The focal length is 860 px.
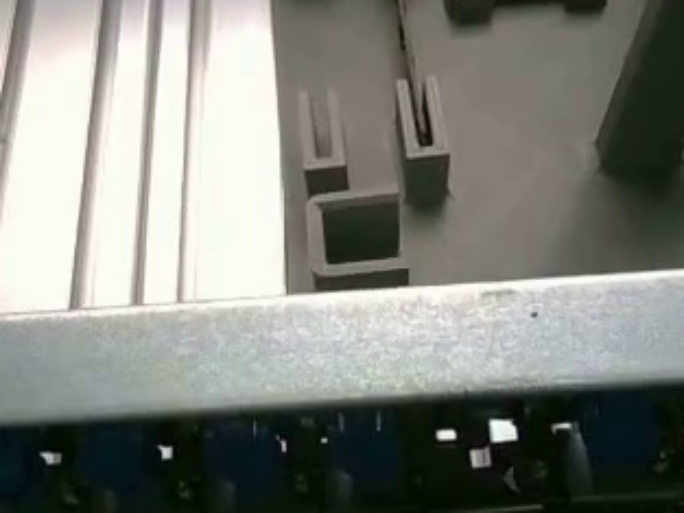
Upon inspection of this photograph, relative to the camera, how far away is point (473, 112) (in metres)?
0.34

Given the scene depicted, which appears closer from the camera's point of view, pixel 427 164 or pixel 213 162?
pixel 427 164

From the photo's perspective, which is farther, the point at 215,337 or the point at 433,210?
the point at 433,210

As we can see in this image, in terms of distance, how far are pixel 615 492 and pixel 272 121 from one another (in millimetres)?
240

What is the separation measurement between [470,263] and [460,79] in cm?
8.4

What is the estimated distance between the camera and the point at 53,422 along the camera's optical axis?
11.3 centimetres

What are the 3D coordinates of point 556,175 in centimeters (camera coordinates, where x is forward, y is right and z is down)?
(32.6, 8.0, -3.0)

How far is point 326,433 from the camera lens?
5.56 inches

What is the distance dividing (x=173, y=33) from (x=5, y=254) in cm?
12.5

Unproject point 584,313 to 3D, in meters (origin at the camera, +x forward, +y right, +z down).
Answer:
(0.117, 0.033, 0.008)

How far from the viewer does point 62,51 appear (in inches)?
14.89

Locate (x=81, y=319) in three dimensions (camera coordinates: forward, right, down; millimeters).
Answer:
(119, -36, 9)

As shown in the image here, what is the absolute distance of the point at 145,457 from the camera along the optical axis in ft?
0.47

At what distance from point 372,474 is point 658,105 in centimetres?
20.8

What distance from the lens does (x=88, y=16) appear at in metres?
0.39

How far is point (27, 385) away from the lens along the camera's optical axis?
11.5cm

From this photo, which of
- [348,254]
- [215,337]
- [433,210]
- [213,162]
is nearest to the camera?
[215,337]

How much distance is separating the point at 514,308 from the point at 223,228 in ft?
0.73

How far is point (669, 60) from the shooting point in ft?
0.93

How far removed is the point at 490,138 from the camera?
0.34m

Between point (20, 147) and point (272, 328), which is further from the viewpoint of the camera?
point (20, 147)

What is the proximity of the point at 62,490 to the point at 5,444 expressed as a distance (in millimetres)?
15

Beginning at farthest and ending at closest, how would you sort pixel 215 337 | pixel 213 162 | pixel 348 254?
1. pixel 213 162
2. pixel 348 254
3. pixel 215 337
